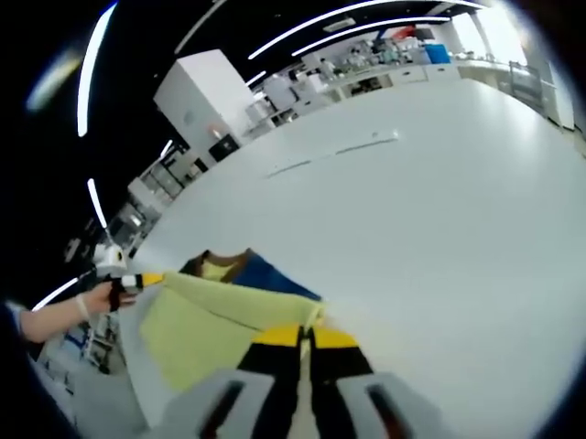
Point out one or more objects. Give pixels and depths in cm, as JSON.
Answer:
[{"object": "yellow garment", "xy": [197, 325], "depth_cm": 19.2}]

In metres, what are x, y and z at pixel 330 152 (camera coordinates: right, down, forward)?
(0.053, -0.161, 0.342)

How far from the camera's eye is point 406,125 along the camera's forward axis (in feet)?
0.915

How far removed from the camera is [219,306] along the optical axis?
0.190 m

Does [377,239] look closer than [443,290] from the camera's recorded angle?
No

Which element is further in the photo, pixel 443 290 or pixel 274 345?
pixel 443 290

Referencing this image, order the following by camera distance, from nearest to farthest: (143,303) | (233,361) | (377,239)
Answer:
1. (233,361)
2. (377,239)
3. (143,303)

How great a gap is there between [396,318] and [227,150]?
9.008 feet

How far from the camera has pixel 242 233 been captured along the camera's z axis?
301 millimetres

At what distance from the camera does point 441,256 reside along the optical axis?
0.394 ft

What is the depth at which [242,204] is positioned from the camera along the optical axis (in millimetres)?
391

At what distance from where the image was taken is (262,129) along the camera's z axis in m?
2.585

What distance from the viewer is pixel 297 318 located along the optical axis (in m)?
0.124

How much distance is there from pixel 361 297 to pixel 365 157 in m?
0.220

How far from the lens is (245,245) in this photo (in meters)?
0.271

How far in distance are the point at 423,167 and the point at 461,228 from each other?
103 millimetres

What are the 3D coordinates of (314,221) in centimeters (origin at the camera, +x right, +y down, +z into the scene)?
(1.4, -1.7, 22.8)

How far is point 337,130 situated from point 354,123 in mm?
49
